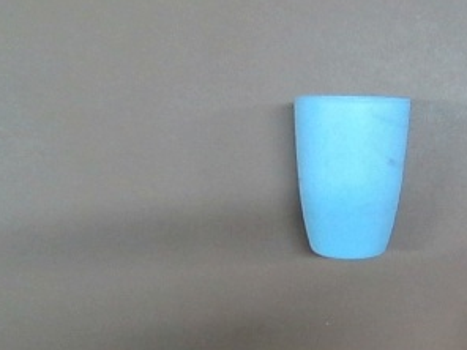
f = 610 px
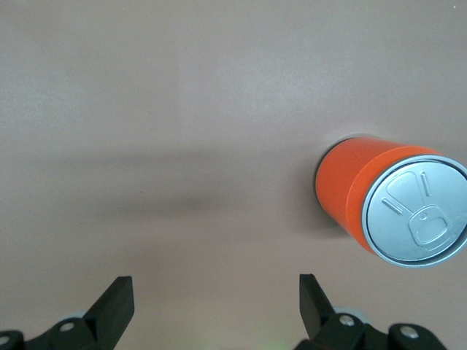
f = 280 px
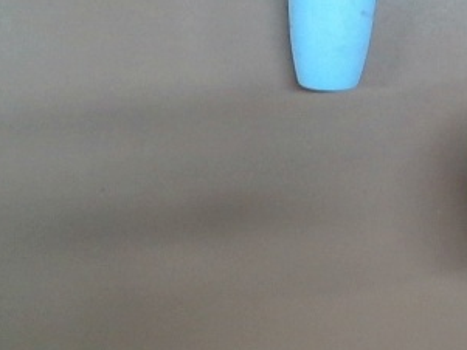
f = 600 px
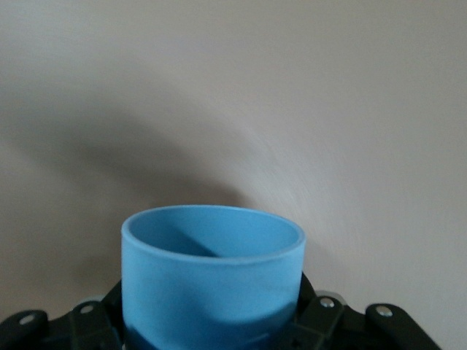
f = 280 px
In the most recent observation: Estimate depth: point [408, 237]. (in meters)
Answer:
0.193 m
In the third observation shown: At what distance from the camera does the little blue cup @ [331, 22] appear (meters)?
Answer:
0.473 m
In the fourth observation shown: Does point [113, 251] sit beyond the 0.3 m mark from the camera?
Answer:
no
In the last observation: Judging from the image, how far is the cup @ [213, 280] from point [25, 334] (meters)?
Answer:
0.067 m
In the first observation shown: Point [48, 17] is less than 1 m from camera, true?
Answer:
yes
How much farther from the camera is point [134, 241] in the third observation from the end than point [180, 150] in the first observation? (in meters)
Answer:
0.148 m
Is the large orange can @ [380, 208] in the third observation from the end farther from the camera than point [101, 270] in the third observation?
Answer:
no
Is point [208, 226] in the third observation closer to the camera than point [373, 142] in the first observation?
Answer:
no
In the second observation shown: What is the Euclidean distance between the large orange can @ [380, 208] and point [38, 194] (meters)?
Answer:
0.646 m
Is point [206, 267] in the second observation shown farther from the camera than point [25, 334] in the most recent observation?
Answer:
yes
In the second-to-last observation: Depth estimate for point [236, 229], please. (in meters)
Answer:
0.600 m
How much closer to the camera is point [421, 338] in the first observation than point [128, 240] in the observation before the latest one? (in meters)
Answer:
0.180 m
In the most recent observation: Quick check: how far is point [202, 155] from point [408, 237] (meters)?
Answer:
0.152 m
